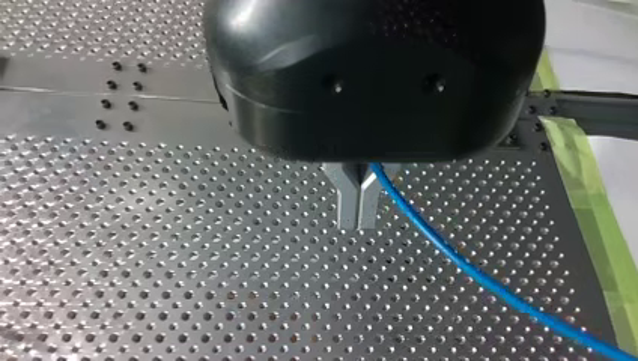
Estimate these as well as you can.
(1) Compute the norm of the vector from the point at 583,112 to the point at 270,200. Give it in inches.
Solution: 17
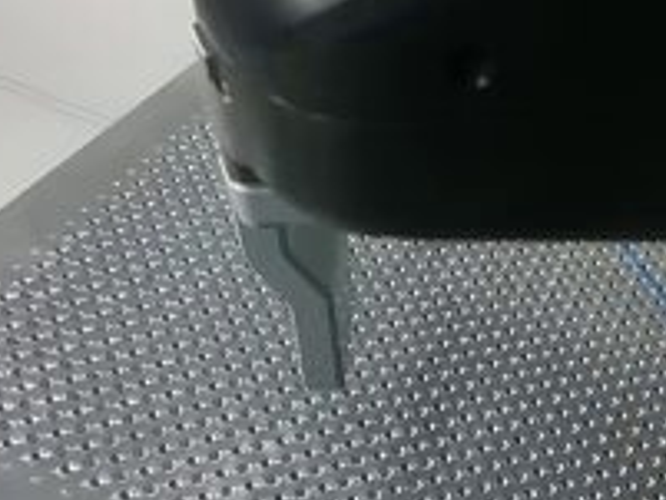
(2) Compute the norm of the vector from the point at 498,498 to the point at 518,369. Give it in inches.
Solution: 5
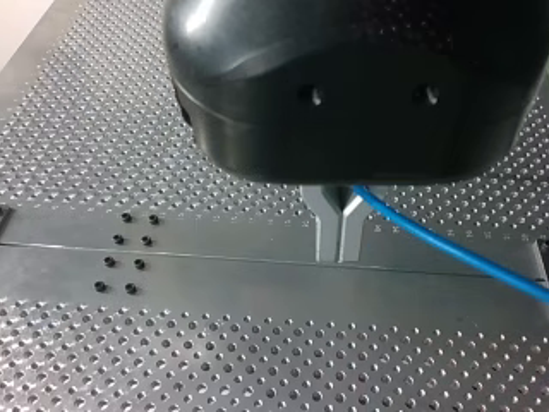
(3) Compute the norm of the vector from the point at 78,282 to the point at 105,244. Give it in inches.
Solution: 2
